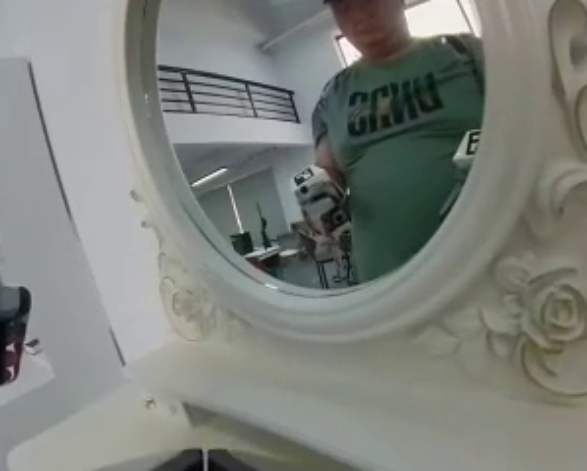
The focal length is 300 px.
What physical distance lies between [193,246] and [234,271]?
77 mm

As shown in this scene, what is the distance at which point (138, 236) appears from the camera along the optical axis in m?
0.616

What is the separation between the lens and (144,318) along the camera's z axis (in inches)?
27.76

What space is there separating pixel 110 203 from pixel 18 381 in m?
0.780

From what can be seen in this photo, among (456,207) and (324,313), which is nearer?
(456,207)

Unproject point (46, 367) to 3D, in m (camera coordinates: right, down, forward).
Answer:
(-0.893, 0.462, 0.752)

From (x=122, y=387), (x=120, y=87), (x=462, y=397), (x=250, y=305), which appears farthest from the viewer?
(x=122, y=387)

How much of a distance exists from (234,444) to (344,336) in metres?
0.228

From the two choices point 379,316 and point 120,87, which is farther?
point 120,87

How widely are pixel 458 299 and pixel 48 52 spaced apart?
115.9cm

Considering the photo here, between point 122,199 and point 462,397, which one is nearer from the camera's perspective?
point 462,397

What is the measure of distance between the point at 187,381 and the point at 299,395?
181mm

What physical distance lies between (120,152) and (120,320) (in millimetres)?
548

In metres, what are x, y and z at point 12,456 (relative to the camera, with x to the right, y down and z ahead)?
(-0.521, 0.414, 0.289)

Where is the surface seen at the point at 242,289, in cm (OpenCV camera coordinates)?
(-6.9, 7.4, 40.3)

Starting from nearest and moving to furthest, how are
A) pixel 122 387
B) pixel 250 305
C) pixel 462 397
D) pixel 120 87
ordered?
pixel 462 397
pixel 250 305
pixel 120 87
pixel 122 387

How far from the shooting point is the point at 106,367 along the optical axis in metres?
0.819

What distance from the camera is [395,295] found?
289 millimetres

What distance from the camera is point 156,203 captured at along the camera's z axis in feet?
1.516

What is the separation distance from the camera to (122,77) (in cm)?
43.7

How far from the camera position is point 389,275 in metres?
0.309

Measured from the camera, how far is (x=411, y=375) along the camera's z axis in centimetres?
30.6

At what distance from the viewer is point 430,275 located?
26.9 centimetres
